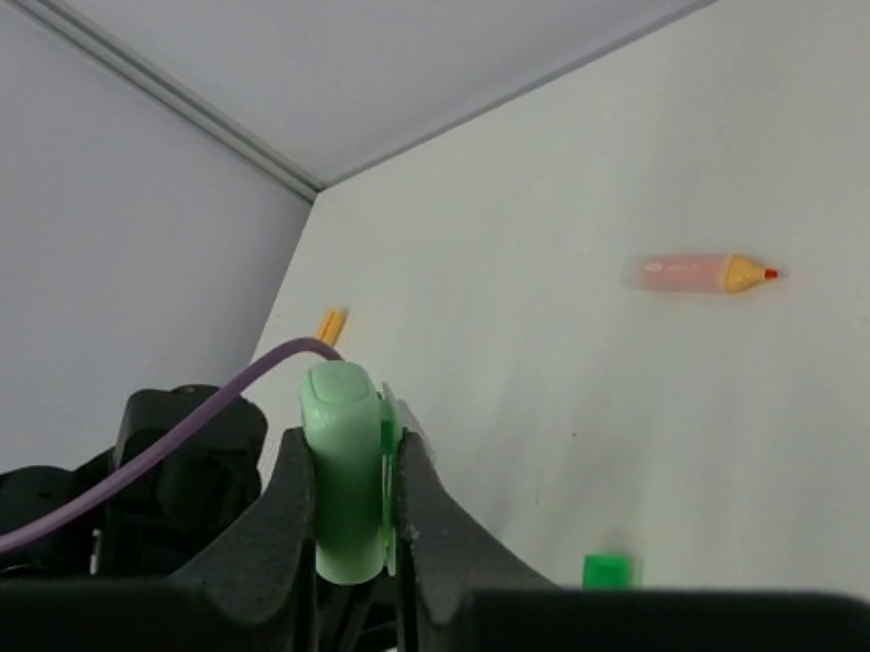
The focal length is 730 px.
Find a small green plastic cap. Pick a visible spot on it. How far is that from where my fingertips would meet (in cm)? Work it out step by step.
Where the fingertips would meet: pixel (362, 450), depth ~ 14.9 cm
Small green plastic cap: pixel (606, 569), depth ~ 38.9 cm
Ahead = object depth - fingertip depth = 38.9 - 14.9 = 24.0 cm
Right of the fingertips ~ 12.9 cm
Down from the fingertips ~ 9.9 cm
Distance = sqrt(ahead**2 + right**2 + down**2) = sqrt(24.0**2 + 12.9**2 + 9.9**2) = 29.0 cm
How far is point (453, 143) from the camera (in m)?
0.772
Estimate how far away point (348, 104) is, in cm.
85.4
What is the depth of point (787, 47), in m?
0.473
